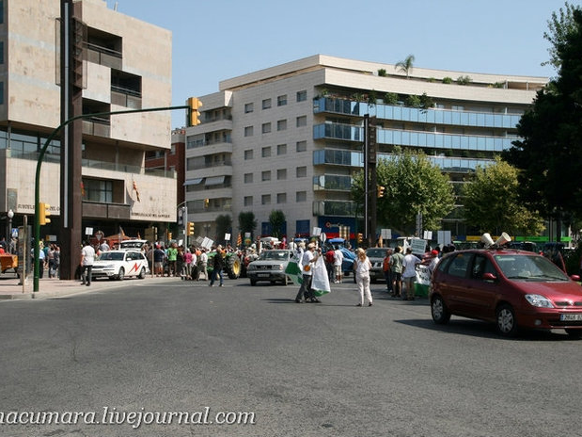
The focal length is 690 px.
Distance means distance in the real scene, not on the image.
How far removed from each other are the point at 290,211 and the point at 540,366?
66.4 meters

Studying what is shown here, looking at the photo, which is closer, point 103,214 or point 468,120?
point 103,214

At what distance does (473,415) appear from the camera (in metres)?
6.47

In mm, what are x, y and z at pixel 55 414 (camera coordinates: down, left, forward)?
(1852, 2220, 6566)

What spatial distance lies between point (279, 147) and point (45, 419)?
7197 centimetres

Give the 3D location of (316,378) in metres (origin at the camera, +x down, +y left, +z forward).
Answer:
(1.92, -0.31, 8.33)

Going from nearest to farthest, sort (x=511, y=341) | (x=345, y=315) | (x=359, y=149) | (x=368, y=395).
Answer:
(x=368, y=395)
(x=511, y=341)
(x=345, y=315)
(x=359, y=149)

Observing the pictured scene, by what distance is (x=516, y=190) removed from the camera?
116 feet

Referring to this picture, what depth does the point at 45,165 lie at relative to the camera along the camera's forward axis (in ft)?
166

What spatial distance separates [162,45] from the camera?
198 feet

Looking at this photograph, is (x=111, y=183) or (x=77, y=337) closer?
(x=77, y=337)

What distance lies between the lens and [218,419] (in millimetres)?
6331

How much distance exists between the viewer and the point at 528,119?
33.9m

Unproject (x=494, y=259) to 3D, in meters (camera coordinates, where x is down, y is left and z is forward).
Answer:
(0.80, -3.97, 13.51)

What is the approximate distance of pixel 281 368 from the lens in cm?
897

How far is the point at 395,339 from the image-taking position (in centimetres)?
1215

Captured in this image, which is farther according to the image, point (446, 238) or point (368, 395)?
point (446, 238)

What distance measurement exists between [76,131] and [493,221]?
42392 millimetres

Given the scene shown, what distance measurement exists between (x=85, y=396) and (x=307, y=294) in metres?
14.0

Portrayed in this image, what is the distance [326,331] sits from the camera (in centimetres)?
1334

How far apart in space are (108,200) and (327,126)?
25.9 m

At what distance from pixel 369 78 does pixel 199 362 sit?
6858cm

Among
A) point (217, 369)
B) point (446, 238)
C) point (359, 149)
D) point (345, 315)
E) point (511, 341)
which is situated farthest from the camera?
point (359, 149)
